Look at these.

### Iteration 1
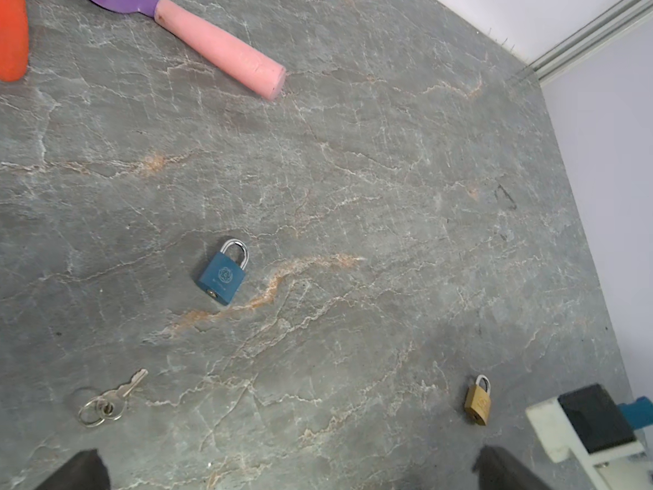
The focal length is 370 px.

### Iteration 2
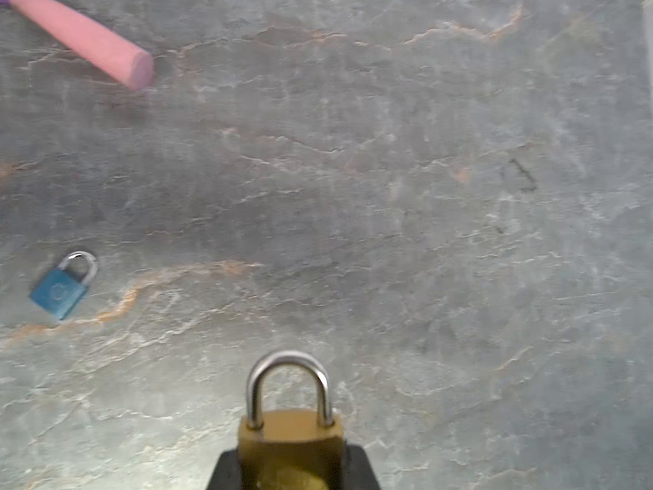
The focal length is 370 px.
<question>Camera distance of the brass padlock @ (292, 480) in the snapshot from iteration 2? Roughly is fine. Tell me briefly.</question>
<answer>Somewhere near 8 cm.</answer>
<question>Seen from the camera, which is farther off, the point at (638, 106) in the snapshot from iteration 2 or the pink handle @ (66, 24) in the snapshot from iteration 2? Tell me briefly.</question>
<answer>The point at (638, 106) in the snapshot from iteration 2.</answer>

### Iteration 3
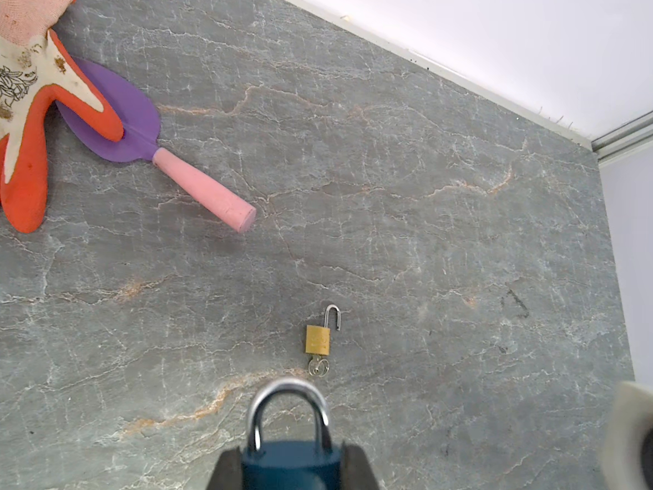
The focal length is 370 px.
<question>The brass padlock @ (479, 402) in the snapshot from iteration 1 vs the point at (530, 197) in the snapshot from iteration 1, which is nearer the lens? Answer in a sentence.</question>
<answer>Pretty sure it's the brass padlock @ (479, 402) in the snapshot from iteration 1.</answer>
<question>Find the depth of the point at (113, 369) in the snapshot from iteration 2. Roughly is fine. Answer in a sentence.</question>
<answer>Its depth is about 24 cm.</answer>
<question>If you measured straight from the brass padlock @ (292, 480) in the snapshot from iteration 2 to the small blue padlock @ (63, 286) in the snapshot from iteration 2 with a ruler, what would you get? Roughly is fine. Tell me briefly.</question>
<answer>Straight line: 22 cm.</answer>
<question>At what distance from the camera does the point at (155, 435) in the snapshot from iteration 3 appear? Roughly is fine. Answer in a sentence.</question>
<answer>I'd say 27 cm.</answer>
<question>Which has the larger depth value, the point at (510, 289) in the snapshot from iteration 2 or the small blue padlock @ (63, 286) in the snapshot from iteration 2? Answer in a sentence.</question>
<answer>The point at (510, 289) in the snapshot from iteration 2 is farther.</answer>
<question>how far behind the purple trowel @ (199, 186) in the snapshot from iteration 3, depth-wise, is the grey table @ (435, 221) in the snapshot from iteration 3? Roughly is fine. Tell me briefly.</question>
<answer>16 cm.</answer>
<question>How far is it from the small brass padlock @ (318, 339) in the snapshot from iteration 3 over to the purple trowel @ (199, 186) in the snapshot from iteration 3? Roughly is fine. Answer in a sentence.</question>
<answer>That's roughly 17 cm.</answer>
